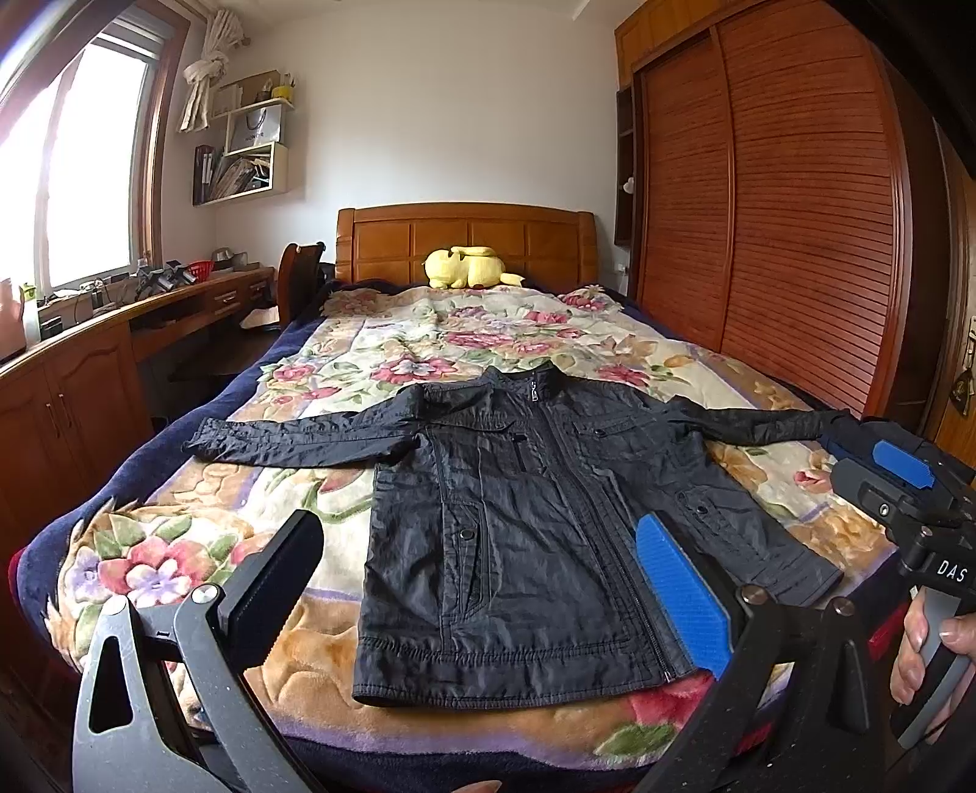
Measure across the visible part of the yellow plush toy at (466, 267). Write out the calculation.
Real size ≈ 36.0 cm
Endpoints: (425, 267), (504, 267)
Apparent size = 504 − 425 = 79 px
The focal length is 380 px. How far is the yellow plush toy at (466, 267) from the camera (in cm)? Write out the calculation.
Distance = focal length × real size ÷ apparent size = 380 × 36.0 ÷ 79 = 173.2 cm
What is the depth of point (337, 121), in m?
1.409
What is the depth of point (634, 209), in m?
1.570
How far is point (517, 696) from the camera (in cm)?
20.9
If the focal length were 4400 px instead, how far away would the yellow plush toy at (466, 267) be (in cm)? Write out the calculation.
Distance = focal length × real size ÷ apparent size = 4400 × 36.0 ÷ 79 = 2005.1 cm
